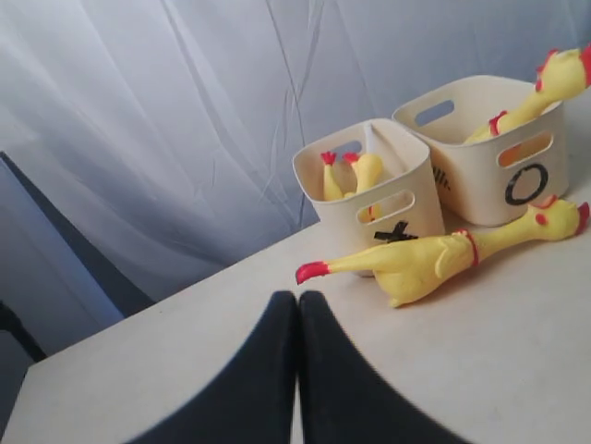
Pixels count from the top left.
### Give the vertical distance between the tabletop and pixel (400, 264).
about 7.3 centimetres

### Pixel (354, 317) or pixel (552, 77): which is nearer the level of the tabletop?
pixel (354, 317)

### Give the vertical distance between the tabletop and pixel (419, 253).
about 7.4 centimetres

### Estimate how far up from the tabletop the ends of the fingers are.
about 33.6 centimetres

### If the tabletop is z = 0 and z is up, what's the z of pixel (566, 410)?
about 0.0 centimetres

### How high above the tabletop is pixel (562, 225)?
about 2.6 centimetres

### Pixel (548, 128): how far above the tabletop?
about 12.0 centimetres

